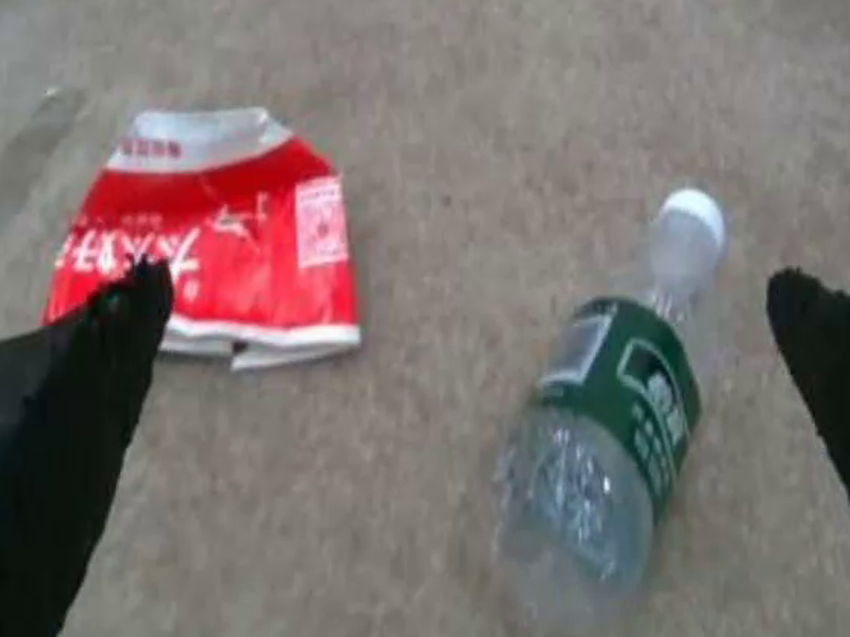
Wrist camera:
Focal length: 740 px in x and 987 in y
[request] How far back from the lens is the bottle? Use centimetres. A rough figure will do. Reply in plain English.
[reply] In this image, the depth of the bottle is roughly 25 cm.
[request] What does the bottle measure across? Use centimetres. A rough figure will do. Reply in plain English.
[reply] A grasp on the bottle requires a jaw opening of about 6 cm.
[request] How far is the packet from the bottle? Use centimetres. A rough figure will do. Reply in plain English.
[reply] Straight-line distance, the packet to the bottle: 21 cm.
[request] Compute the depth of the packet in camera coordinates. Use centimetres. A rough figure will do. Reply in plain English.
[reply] The z-distance from the camera to the packet is 37 cm.
